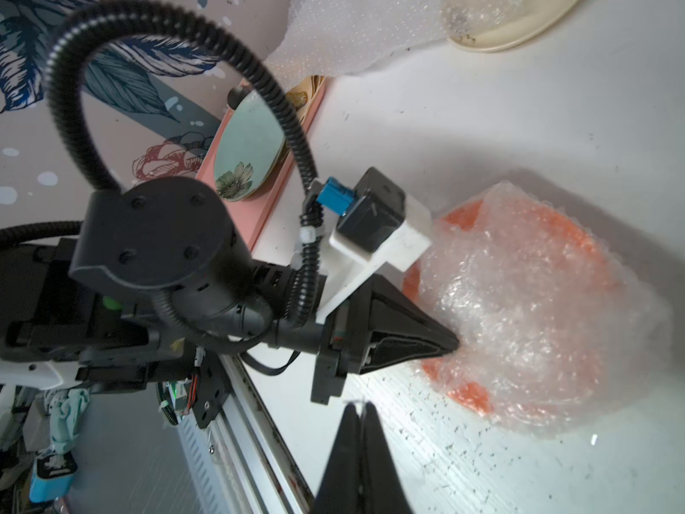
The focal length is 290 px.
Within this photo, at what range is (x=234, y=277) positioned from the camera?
0.528 ft

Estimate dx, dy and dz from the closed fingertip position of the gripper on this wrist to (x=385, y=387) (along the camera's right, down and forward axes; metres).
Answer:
(0.035, 0.065, 0.176)

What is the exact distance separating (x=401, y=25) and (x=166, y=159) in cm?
51.1

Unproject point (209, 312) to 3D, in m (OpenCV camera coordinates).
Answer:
(-0.075, 0.029, 0.168)

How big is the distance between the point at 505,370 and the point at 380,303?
0.10 metres

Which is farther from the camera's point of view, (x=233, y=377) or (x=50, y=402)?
(x=50, y=402)

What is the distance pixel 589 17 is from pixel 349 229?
0.968 feet

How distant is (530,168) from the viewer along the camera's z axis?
0.783 ft

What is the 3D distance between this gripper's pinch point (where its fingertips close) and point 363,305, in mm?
95

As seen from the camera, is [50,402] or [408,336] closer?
[408,336]

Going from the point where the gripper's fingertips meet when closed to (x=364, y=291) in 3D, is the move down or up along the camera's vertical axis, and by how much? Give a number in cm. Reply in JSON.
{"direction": "up", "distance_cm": 2.9}

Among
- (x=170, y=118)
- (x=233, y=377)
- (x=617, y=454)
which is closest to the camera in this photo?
(x=617, y=454)

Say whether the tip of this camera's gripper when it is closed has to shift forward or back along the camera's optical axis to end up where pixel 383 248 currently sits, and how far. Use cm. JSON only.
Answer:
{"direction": "forward", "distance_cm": 5.8}

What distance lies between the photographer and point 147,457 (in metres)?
0.47

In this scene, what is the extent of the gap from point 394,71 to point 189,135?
1.498ft

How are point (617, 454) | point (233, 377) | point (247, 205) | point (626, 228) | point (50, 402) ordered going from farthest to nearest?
point (50, 402) → point (247, 205) → point (233, 377) → point (626, 228) → point (617, 454)

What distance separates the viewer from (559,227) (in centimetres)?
18.4

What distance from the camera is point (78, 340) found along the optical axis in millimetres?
172

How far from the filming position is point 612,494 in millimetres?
167

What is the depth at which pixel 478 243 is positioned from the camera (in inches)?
8.20

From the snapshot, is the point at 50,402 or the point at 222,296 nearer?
the point at 222,296

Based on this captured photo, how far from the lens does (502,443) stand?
20.6 cm

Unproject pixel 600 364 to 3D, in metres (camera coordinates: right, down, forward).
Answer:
(0.158, 0.061, 0.167)

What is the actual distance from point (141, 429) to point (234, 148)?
1.561ft

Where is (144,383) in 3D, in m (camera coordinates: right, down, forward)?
(-0.244, 0.146, 0.373)

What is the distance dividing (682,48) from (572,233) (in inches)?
6.43

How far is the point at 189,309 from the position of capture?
0.15 metres
